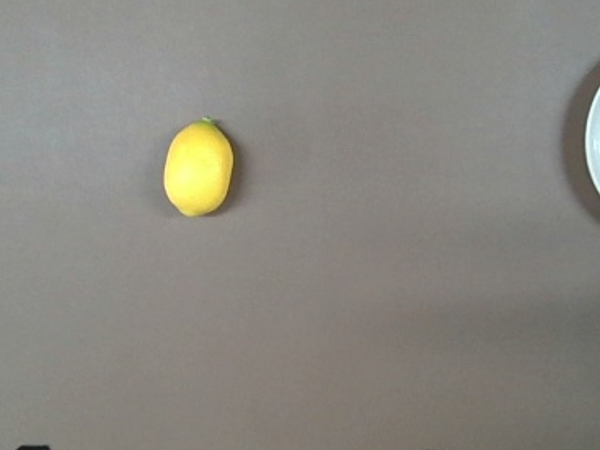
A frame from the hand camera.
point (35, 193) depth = 63.0 centimetres
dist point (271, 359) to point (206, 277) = 10.7 centimetres
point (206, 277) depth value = 63.8 centimetres
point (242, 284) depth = 63.9 centimetres
